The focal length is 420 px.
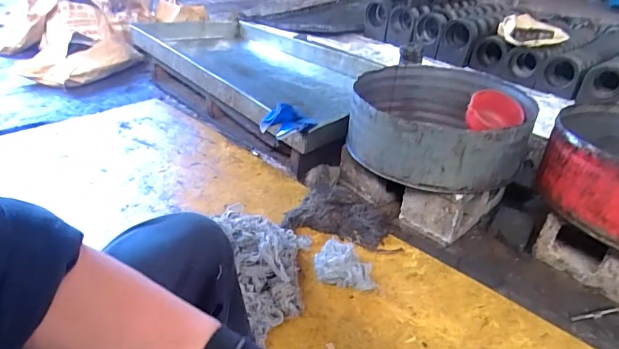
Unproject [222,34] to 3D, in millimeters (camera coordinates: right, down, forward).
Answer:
(-554, -889, 2659)

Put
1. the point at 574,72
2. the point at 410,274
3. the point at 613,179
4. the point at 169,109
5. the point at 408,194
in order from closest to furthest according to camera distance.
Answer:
the point at 613,179, the point at 410,274, the point at 408,194, the point at 169,109, the point at 574,72

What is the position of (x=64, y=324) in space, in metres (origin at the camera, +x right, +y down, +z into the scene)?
(-0.178, 0.109, 0.304)

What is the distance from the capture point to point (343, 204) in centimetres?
136.3

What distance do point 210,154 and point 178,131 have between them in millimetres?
241

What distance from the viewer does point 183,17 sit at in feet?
8.59

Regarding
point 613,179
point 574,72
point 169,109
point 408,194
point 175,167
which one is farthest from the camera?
point 574,72

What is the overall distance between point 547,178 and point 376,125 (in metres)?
0.49

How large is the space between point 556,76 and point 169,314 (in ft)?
8.43

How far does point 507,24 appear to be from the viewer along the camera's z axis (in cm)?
243.9

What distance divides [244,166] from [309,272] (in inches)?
22.28

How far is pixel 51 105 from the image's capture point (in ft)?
6.40

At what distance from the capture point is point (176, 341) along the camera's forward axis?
1.041 ft

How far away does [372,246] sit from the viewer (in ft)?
4.02

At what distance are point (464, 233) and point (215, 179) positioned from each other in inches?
33.40

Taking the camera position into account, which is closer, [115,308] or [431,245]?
[115,308]

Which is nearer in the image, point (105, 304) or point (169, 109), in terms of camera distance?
point (105, 304)

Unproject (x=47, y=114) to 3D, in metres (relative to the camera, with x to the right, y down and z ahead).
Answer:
(-1.187, -0.271, 1.895)

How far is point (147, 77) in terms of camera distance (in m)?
2.29

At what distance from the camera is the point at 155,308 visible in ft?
1.05

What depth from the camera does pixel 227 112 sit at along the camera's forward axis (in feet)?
5.79

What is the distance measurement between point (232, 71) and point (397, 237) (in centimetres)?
137.4

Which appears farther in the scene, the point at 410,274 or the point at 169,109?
the point at 169,109
